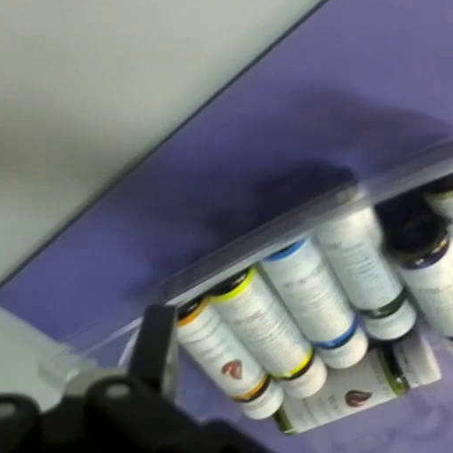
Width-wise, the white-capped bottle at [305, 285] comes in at 2.3 cm.
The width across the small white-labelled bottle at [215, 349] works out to 2.1 cm.
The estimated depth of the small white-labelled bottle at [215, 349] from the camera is 27.5 cm.
